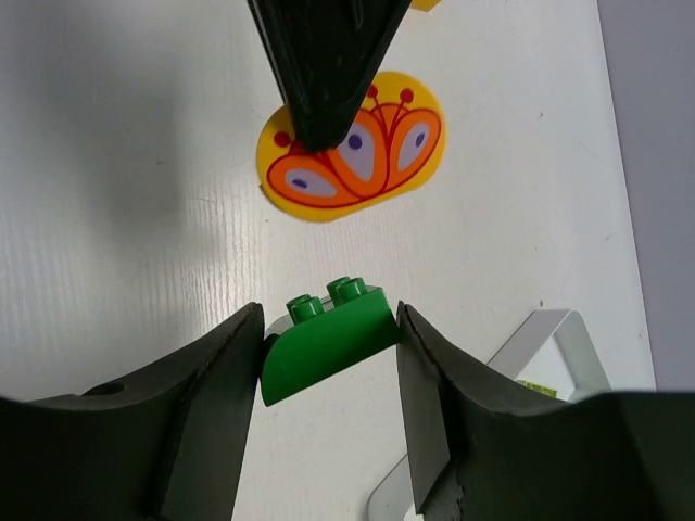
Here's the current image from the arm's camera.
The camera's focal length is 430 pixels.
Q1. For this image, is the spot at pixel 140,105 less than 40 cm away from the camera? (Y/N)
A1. Y

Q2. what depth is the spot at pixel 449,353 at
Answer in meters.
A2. Around 0.100 m.

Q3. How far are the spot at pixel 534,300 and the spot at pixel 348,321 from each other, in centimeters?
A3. It comes to 34.3 cm.

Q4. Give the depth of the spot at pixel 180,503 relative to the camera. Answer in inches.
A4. Close to 3.1 in.

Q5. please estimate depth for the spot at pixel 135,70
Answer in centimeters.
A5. It's about 24.6 cm away.

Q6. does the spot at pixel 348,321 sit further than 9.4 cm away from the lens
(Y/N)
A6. Y

